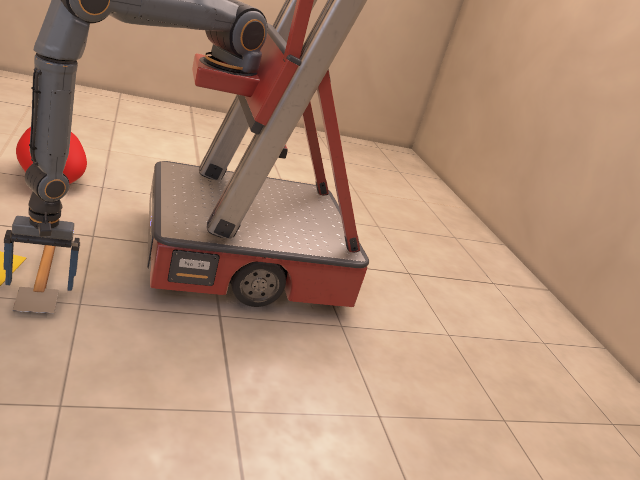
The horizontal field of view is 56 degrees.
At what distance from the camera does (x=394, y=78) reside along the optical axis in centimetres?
334.6

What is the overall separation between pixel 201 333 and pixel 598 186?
148.9 centimetres

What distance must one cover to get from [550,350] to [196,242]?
1162 mm

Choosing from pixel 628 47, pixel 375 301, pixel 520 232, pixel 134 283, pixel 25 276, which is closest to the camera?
pixel 25 276

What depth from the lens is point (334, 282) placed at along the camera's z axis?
168.1 centimetres

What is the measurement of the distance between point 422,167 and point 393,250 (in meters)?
1.169

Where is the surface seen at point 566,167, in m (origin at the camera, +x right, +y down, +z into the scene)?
(0.942, -0.277, 2.312)

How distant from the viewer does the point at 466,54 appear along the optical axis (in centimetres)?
312.2

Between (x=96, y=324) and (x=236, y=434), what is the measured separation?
45.5 cm

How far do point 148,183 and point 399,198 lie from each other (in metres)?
1.142

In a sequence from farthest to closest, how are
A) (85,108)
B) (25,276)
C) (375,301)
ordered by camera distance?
(85,108)
(375,301)
(25,276)

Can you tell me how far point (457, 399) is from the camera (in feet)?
5.131

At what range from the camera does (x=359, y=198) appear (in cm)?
264.4

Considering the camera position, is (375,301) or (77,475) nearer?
(77,475)

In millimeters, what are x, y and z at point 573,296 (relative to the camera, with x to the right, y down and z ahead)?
(919, 205, 2193)

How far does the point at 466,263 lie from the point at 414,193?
0.651 metres

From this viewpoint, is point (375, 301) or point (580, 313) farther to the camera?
point (580, 313)

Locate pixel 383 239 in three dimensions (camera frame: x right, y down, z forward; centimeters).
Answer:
(24.4, -0.2, 232.8)

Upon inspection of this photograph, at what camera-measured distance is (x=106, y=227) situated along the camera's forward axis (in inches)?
73.18

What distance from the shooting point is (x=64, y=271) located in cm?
160.2

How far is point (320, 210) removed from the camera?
6.309ft

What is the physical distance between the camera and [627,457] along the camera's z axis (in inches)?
60.58

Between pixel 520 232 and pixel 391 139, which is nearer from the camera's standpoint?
pixel 520 232
